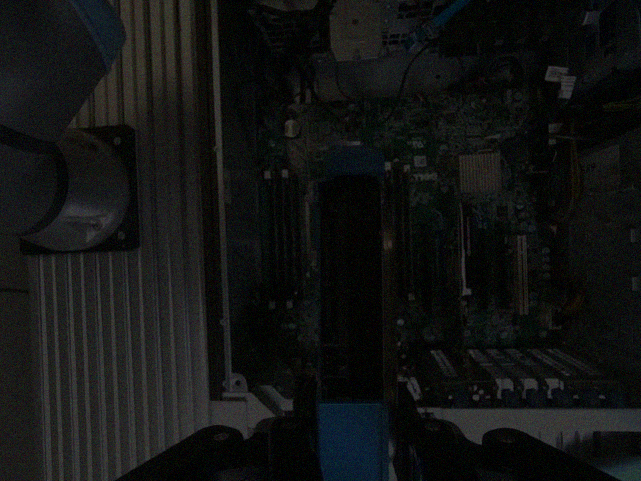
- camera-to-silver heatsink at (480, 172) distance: 43 cm
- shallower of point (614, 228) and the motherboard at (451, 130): point (614, 228)
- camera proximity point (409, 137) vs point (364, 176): point (364, 176)
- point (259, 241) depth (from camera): 46 cm
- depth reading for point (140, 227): 50 cm
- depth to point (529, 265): 43 cm
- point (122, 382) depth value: 50 cm
